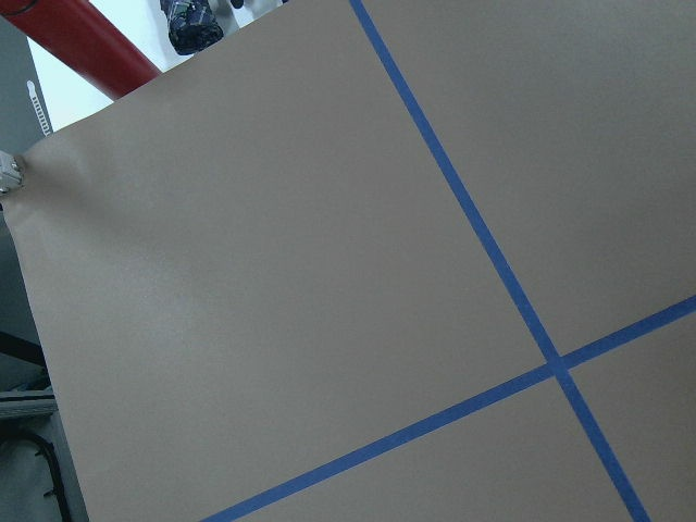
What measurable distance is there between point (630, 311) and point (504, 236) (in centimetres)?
10.4

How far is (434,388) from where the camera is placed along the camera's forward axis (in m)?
0.385

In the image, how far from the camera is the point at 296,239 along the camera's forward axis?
432 millimetres

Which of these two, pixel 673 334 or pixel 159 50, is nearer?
pixel 673 334

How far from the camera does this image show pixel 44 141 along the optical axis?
510 millimetres

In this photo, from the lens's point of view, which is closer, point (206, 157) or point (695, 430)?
point (695, 430)

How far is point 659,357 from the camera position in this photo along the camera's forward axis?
1.167 ft

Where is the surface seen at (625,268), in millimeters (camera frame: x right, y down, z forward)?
(204, 3, 371)

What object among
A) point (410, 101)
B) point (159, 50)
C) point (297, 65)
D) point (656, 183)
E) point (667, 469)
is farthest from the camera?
point (159, 50)

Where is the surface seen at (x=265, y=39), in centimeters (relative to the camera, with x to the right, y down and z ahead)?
(-7.8, -21.1, 47.6)

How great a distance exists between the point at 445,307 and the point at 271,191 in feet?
0.593

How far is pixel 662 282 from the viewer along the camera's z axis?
0.364 m

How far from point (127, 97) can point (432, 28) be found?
0.298 metres

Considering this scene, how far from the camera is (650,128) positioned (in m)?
0.385

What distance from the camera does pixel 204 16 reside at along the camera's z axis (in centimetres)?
56.0

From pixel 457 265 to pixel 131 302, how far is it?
28.9 cm

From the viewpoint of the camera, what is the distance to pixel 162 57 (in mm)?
603

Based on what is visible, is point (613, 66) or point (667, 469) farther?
point (613, 66)

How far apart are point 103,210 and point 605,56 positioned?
459 millimetres

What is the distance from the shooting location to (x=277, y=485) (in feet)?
1.305

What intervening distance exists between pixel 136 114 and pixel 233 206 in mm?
145

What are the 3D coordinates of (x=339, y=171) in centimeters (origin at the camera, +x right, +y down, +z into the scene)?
(-0.7, -8.0, 43.5)

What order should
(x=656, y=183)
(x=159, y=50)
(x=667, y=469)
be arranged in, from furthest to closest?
(x=159, y=50)
(x=656, y=183)
(x=667, y=469)
